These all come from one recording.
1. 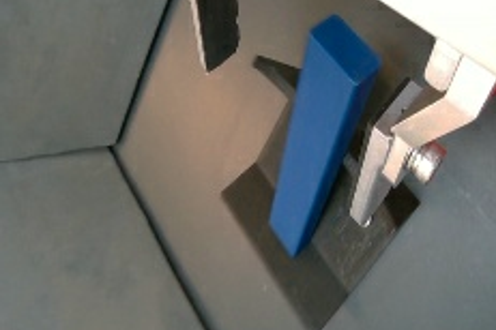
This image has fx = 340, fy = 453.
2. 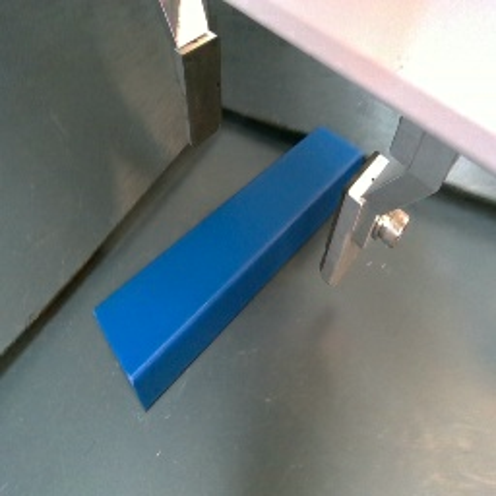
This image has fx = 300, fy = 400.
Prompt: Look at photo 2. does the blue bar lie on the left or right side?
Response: left

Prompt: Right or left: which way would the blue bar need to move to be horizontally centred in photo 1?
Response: left

